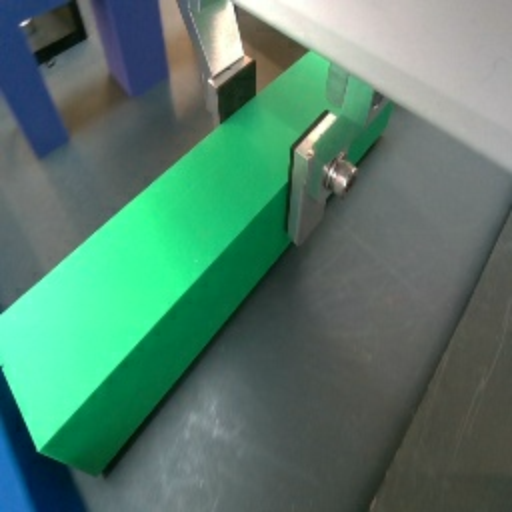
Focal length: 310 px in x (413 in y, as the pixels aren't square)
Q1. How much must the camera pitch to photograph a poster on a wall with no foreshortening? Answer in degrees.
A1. 57 deg.

